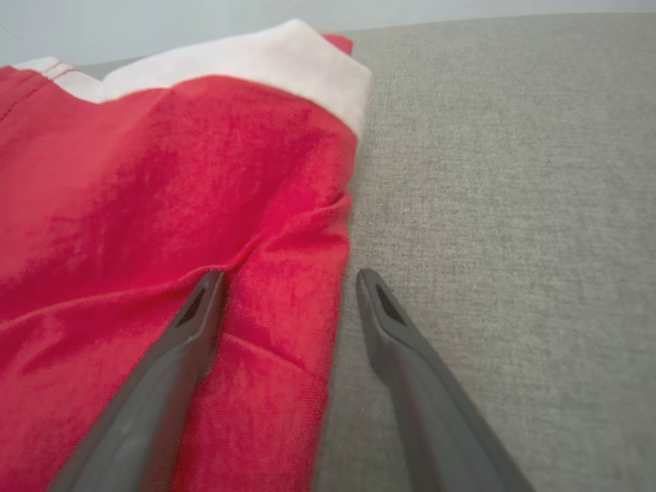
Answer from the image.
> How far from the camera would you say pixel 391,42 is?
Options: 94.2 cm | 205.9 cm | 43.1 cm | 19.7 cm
19.7 cm
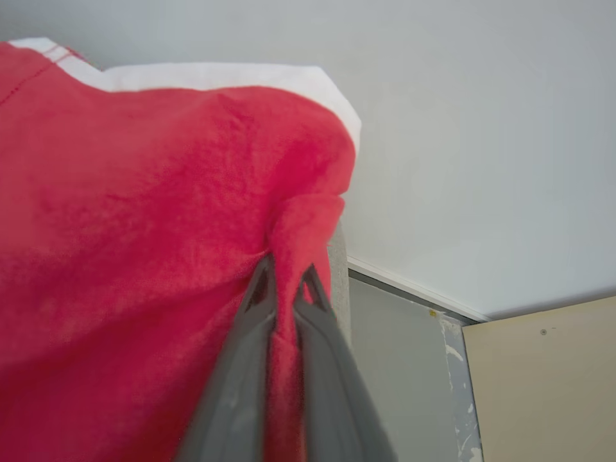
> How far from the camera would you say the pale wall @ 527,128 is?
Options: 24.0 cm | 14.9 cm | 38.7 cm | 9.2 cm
38.7 cm
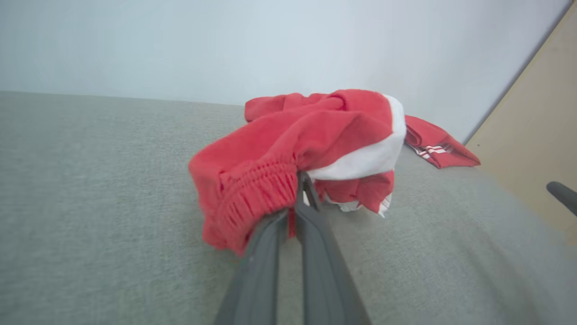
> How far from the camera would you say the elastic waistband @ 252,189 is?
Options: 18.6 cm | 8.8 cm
8.8 cm
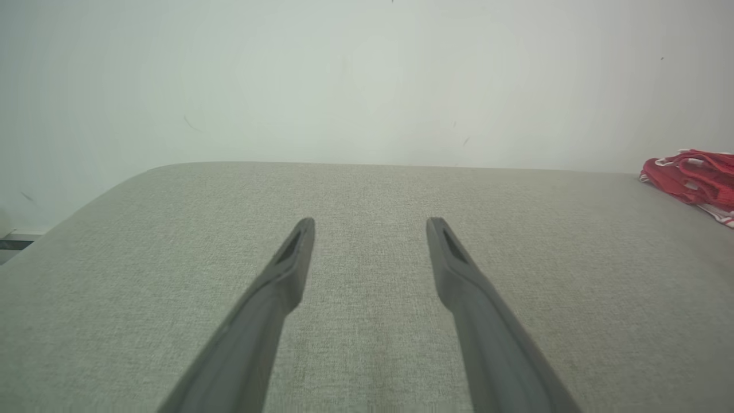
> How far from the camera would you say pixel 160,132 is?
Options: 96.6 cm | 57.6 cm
57.6 cm
